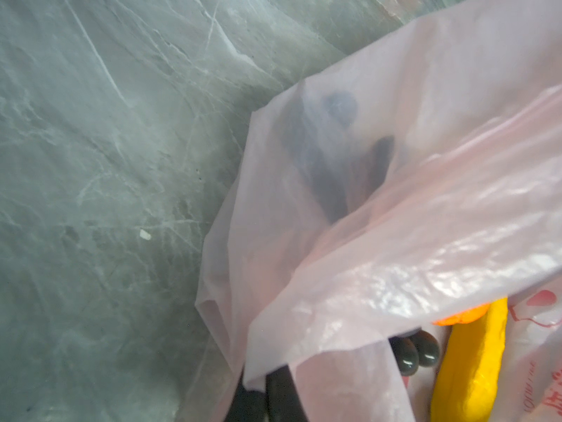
From the viewpoint of this photo, pixel 16,211 is 10 cm away.
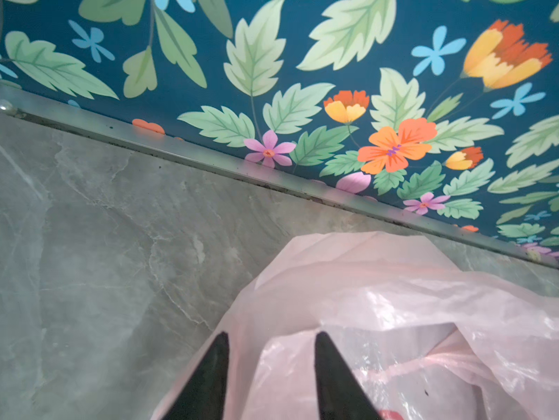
From the viewpoint of this photo, pixel 54,302 is 16 cm away.
